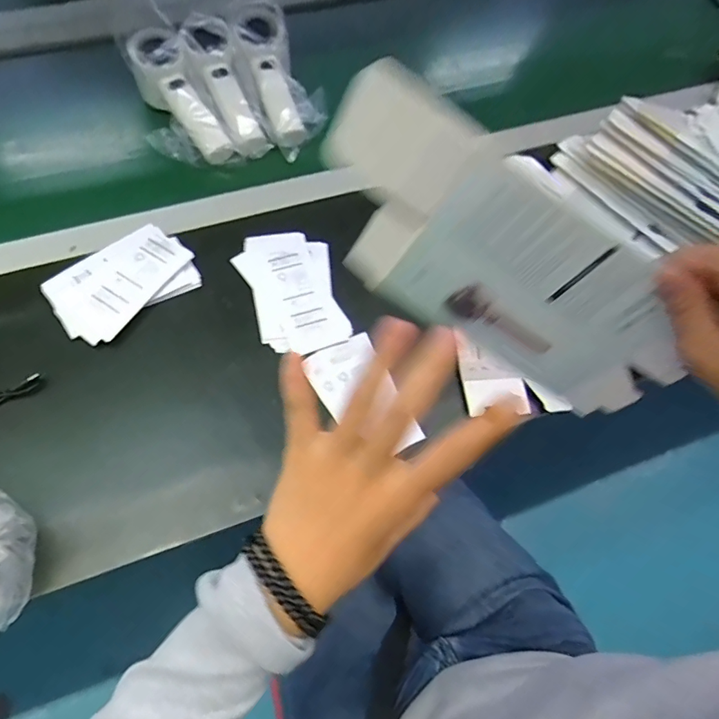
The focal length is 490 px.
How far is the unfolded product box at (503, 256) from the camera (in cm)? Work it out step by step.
Endpoints: (338, 105), (682, 377)
Actual size ≈ 27.2 cm
Size in the image = √((682 - 338)² + (377 - 105)²) = 439 px
Depth = focal length × actual size / size in the image = 490 × 27.2 / 439 = 30.4 cm
